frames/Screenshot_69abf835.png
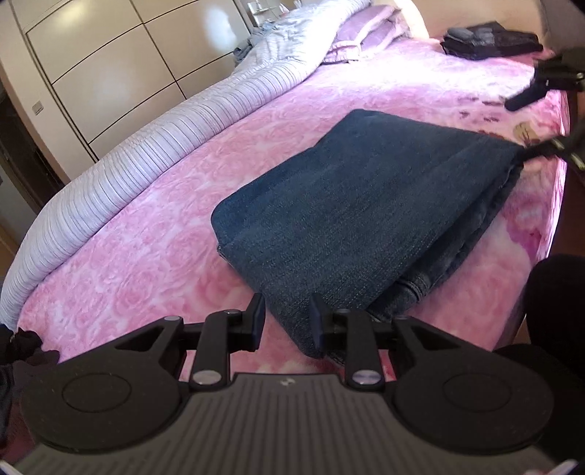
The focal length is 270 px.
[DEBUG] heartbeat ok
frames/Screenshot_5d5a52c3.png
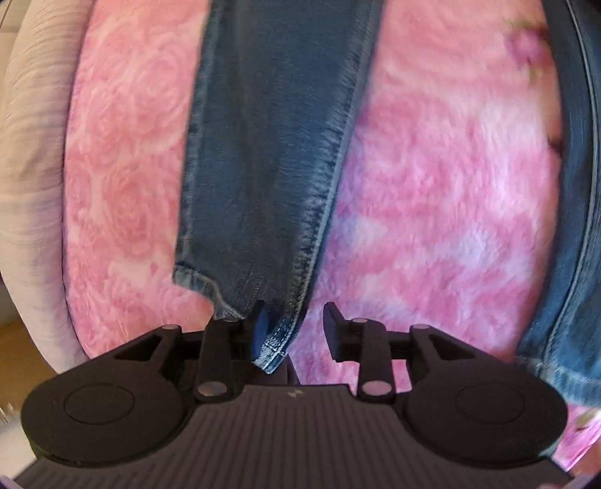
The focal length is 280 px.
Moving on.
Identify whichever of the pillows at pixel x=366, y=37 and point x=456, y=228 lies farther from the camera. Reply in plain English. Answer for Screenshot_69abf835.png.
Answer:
The pillows at pixel x=366, y=37, by depth.
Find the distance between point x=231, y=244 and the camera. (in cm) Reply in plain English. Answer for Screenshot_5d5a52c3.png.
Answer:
Point x=231, y=244 sits about 20.2 cm away.
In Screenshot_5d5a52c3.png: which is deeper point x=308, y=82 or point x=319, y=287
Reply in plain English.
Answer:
Point x=319, y=287, it's more distant.
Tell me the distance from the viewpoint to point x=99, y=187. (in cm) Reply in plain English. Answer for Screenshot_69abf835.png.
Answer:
56.4 cm or so.
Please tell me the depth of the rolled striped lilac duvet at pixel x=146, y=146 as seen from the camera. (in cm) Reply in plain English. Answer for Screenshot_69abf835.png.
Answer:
61.1 cm or so.
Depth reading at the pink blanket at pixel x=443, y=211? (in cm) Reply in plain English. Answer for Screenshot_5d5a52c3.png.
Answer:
I'd say 14.2 cm.
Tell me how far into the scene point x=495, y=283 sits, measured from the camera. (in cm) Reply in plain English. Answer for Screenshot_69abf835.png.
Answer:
Roughly 17.9 cm.
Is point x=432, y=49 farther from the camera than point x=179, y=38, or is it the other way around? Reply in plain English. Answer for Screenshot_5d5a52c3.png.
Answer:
point x=179, y=38
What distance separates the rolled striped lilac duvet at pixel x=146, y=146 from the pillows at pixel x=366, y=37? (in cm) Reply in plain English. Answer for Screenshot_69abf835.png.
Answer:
Roughly 85.7 cm.
